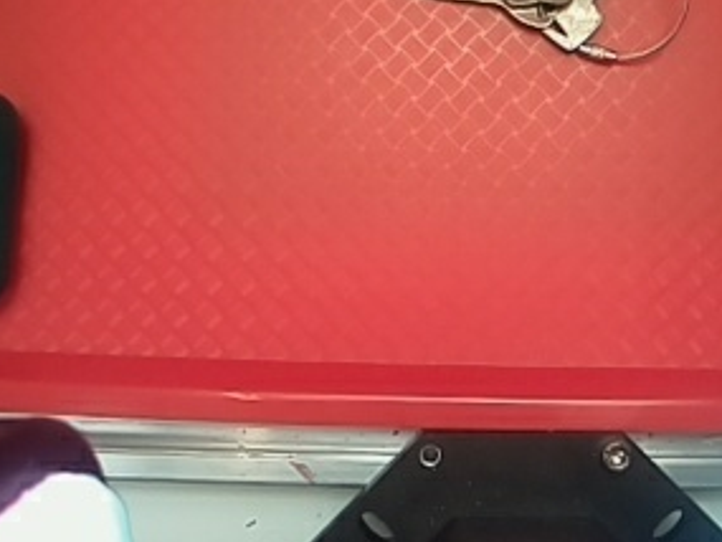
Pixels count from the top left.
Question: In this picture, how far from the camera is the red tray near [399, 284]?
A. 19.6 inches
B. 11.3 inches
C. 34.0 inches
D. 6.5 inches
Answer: B. 11.3 inches

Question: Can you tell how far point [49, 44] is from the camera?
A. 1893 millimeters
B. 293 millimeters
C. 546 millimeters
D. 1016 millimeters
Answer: B. 293 millimeters

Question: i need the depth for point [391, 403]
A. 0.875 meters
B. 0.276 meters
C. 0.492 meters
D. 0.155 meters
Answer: B. 0.276 meters

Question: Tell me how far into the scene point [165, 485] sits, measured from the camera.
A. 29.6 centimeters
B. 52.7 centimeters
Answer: A. 29.6 centimeters

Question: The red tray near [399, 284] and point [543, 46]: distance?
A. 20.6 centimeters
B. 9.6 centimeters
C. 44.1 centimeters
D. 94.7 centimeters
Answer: B. 9.6 centimeters

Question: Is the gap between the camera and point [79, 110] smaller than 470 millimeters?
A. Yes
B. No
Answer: A. Yes

